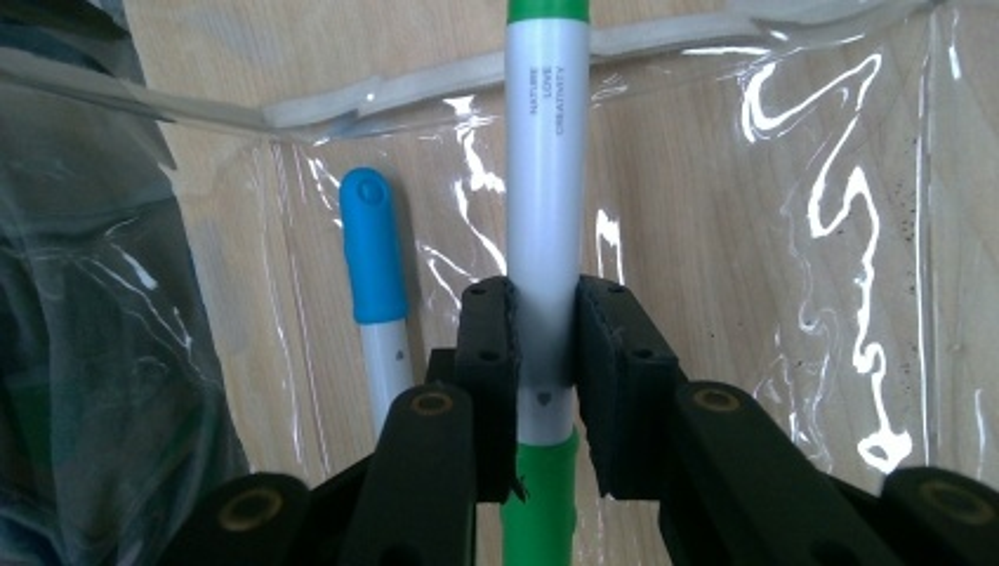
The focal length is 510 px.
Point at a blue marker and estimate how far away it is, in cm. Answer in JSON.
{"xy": [373, 253], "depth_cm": 15.5}
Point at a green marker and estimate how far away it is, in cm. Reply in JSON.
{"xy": [559, 41], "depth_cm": 8.8}
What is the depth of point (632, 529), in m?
0.168
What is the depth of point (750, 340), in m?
0.155
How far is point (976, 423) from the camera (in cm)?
14.8
